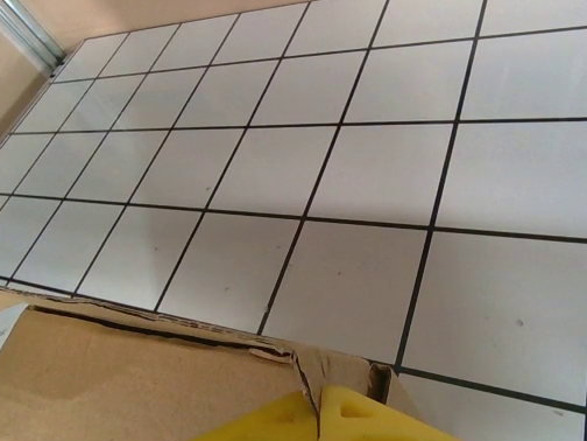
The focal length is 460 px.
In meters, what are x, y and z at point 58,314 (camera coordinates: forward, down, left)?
(0.168, 0.034, 0.086)

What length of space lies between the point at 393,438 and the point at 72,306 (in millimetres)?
132

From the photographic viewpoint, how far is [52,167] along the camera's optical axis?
1.832 feet

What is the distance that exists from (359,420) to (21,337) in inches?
5.83

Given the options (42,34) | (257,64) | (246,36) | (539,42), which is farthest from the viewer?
(42,34)

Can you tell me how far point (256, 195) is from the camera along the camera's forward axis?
398 millimetres

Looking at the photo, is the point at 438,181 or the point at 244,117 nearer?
the point at 438,181

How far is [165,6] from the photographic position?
2.084ft

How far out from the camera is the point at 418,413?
248 mm

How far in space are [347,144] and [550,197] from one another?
16.3cm

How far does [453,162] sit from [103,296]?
0.309 m

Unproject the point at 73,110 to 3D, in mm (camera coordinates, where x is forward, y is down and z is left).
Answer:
(623, -145, 290)

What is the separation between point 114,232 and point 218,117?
0.514 ft

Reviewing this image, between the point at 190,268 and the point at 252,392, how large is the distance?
0.265 meters

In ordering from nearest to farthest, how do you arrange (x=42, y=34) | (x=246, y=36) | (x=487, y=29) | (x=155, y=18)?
(x=487, y=29) < (x=246, y=36) < (x=155, y=18) < (x=42, y=34)

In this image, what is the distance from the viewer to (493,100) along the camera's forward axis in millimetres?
358

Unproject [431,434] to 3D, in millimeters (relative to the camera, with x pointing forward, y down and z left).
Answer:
(69, 33, -21)

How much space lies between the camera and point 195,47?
0.593m

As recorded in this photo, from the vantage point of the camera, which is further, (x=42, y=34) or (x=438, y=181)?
(x=42, y=34)

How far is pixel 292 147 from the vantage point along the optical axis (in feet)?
1.365

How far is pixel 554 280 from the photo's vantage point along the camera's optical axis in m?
0.262

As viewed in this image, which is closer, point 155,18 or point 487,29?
point 487,29

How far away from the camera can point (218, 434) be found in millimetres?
71
